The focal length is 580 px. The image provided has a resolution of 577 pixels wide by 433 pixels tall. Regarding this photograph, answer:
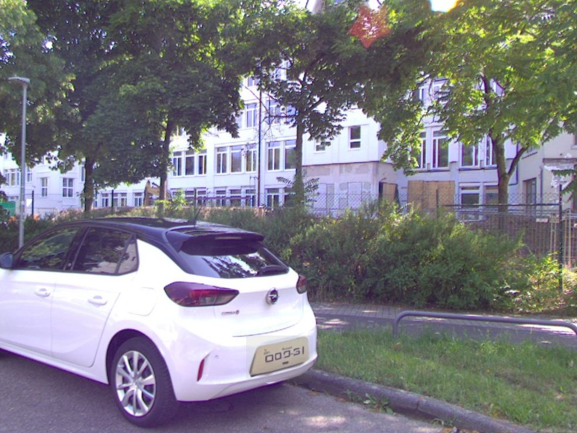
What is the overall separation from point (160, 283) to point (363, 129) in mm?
42197

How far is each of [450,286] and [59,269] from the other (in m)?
7.95

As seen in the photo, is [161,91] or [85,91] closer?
[161,91]

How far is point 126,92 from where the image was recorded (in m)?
12.9

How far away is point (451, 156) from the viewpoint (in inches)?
1766

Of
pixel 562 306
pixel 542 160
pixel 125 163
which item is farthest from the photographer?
pixel 542 160

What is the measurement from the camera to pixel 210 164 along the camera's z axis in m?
58.8

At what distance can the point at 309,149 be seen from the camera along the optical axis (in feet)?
156

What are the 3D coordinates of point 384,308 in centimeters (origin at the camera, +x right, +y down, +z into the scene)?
(163, 155, 1065)

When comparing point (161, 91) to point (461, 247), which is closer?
point (461, 247)

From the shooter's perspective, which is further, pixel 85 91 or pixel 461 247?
pixel 85 91

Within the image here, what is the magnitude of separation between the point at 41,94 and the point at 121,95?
8.98ft

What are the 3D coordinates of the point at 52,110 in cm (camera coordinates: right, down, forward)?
(-609, -267, 1424)

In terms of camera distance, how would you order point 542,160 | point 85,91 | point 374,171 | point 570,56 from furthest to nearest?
point 374,171 → point 542,160 → point 85,91 → point 570,56

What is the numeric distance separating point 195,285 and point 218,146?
55714mm

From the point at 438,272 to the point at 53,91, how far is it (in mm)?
9927

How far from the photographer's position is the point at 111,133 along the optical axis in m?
13.0

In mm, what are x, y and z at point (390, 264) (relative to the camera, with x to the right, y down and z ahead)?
(1860, 862, 11476)

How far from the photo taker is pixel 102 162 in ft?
43.0

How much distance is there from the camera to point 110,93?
44.0 ft

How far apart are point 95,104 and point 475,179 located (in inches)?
1397

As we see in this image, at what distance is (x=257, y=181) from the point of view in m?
55.2

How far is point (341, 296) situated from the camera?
11.5 meters
